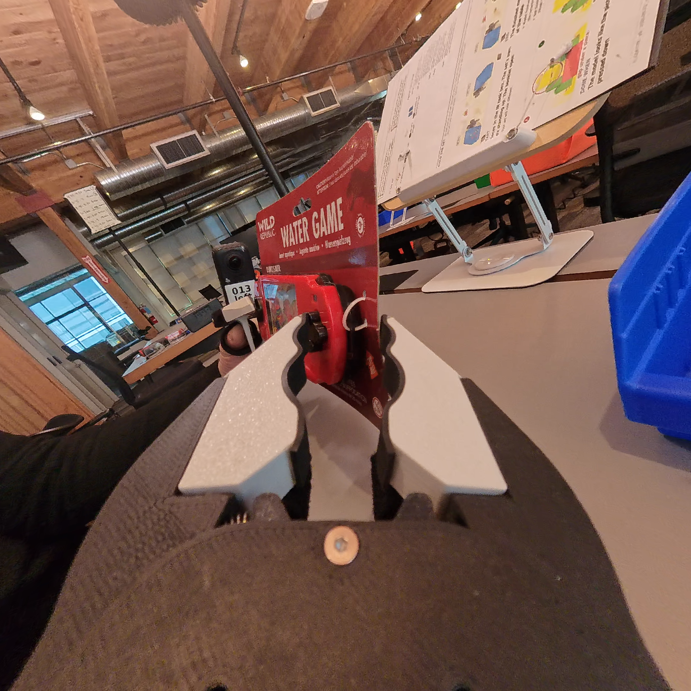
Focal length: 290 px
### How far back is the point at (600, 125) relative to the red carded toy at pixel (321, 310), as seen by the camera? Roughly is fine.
84 cm.

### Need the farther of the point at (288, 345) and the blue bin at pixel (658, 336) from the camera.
The blue bin at pixel (658, 336).

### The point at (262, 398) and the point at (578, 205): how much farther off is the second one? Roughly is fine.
266 cm.

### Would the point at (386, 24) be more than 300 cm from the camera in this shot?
Yes.

